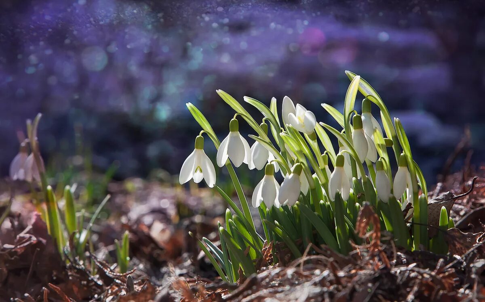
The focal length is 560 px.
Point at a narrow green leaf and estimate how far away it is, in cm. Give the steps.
Position in the image: (319, 226)
Edge pixels: (298, 202), (338, 250)
Apparent size = √((338 − 298)² + (250 − 202)²) = 62 px
Actual size ≈ 3.4 cm
Distance from the camera = focal length × actual size ÷ apparent size = 560 × 3.4 ÷ 62 = 30.7 cm
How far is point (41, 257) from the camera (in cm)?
41.9
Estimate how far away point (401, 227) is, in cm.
29.7
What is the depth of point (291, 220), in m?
0.34
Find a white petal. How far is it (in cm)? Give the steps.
Position in the image: (208, 170)
Edge pixels: (203, 149), (212, 187)
Apparent size = √((212 − 203)² + (187 − 149)²) = 39 px
Actual size ≈ 2.2 cm
Distance from the camera = focal length × actual size ÷ apparent size = 560 × 2.2 ÷ 39 = 31.6 cm
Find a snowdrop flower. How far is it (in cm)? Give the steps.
Position in the image: (198, 166)
Edge pixels: (198, 183), (199, 135)
Apparent size = √((199 − 198)² + (183 − 135)²) = 48 px
Actual size ≈ 2.7 cm
Distance from the camera = focal length × actual size ÷ apparent size = 560 × 2.7 ÷ 48 = 31.5 cm
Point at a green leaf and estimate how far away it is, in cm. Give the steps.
Position in the image: (350, 105)
Edge pixels: (347, 139), (354, 76)
Apparent size = √((354 − 347)² + (139 − 76)²) = 63 px
Actual size ≈ 3.5 cm
Distance from the camera = focal length × actual size ÷ apparent size = 560 × 3.5 ÷ 63 = 31.1 cm
